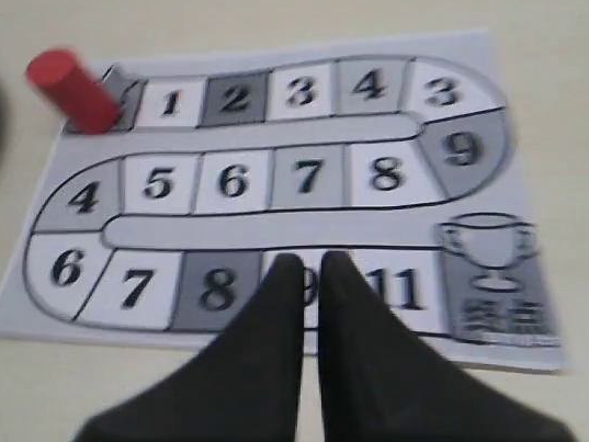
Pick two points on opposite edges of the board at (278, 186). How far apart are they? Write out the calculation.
True size ≈ 29.8 cm
Endpoints: (45, 172), (527, 201)
Size in pixels = √((527 − 45)² + (201 − 172)²) = 483 px
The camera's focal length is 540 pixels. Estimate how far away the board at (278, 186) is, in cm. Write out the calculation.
Depth = focal length × true size ÷ size in pixels = 540 × 29.8 ÷ 483 = 33.3 cm
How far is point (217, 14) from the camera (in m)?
0.42
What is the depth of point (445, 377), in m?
0.07
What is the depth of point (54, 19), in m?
0.46
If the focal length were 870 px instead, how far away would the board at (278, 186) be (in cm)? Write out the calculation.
Depth = focal length × true size ÷ size in pixels = 870 × 29.8 ÷ 483 = 53.7 cm
